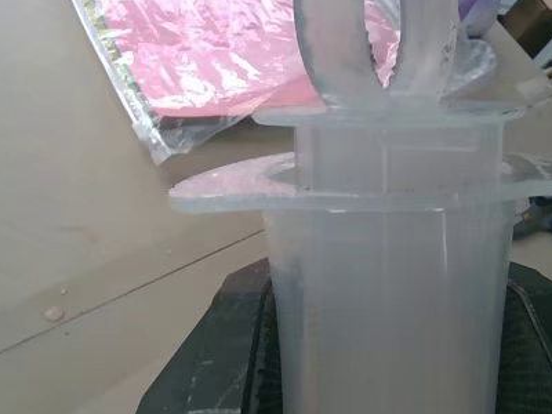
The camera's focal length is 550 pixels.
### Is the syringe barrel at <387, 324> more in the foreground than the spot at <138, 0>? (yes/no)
Yes.

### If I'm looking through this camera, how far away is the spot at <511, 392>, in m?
Approximately 0.072 m.

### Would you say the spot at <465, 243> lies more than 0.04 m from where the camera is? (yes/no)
Yes.

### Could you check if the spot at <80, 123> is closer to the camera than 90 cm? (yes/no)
Yes.

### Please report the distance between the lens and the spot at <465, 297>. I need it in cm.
Approximately 7.1 cm.

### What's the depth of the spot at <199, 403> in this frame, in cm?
Approximately 6.3 cm.

